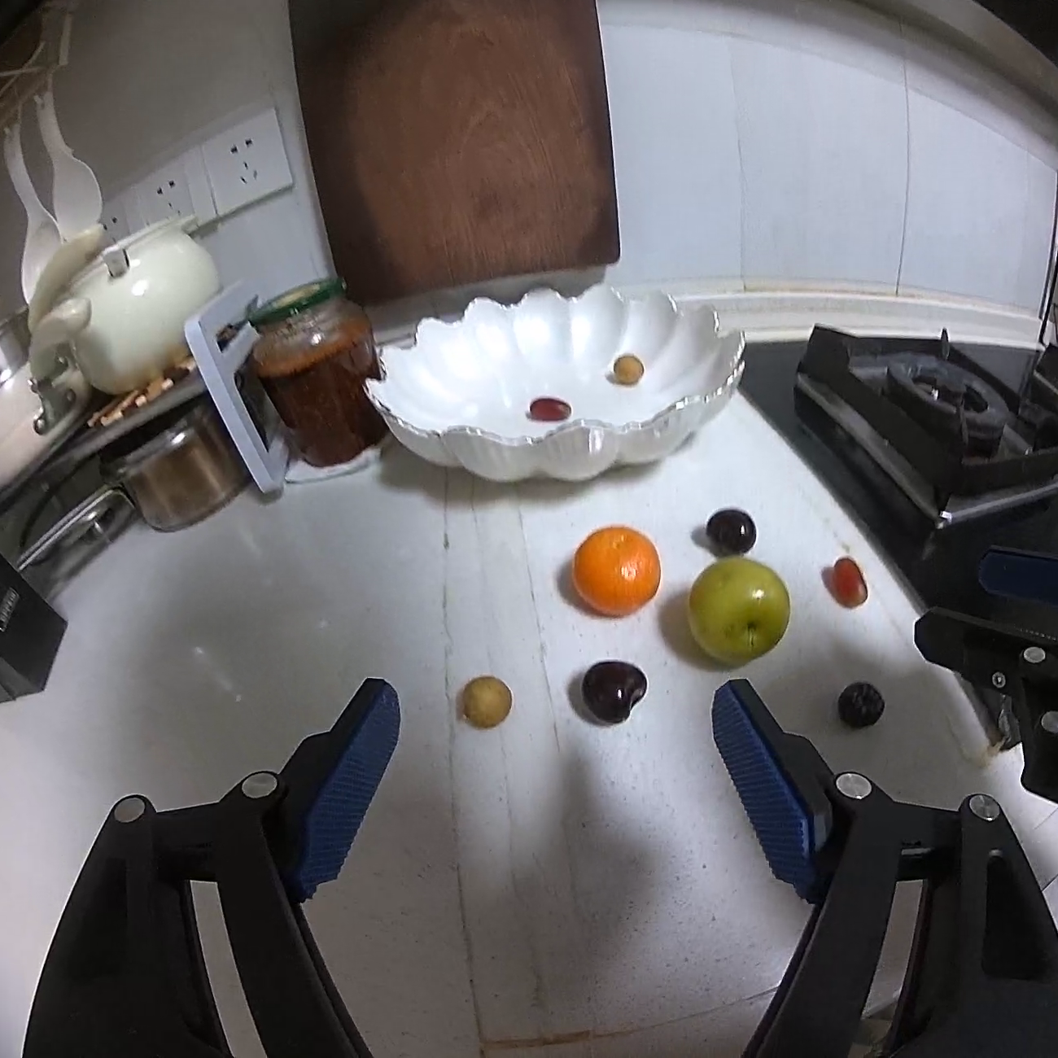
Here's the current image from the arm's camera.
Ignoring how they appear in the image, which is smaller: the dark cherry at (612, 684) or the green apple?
The dark cherry
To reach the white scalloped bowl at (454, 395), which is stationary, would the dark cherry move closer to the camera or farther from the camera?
Farther
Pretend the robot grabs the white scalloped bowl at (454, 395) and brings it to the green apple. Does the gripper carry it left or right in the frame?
Right
